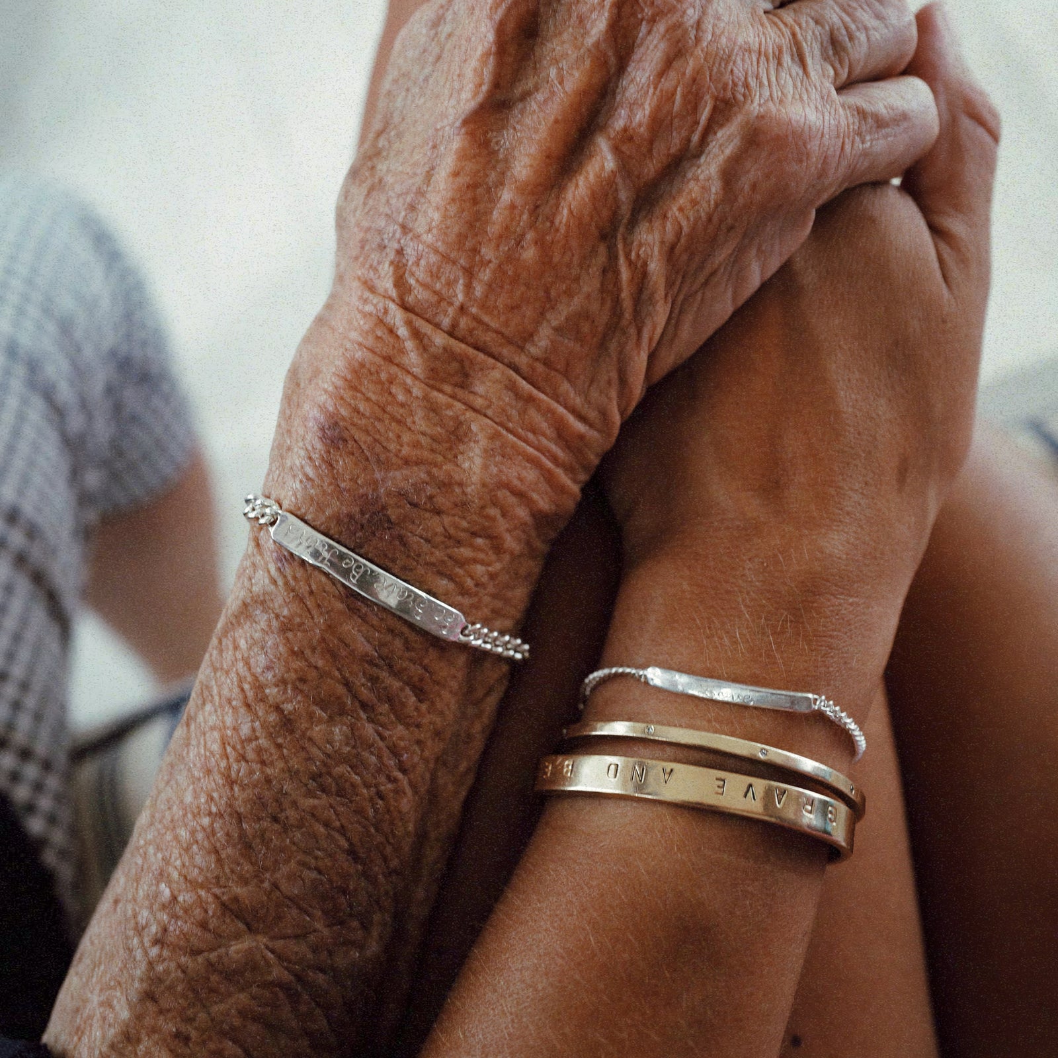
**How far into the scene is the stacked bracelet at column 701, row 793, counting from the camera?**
24.7cm

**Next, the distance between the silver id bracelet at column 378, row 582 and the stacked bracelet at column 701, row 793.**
7.5cm

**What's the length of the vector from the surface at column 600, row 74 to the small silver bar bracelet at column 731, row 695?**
12.5cm

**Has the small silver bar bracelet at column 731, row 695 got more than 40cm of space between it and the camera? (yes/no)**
no

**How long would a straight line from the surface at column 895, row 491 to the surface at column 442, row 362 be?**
10.1cm

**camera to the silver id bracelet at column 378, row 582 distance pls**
24.9cm

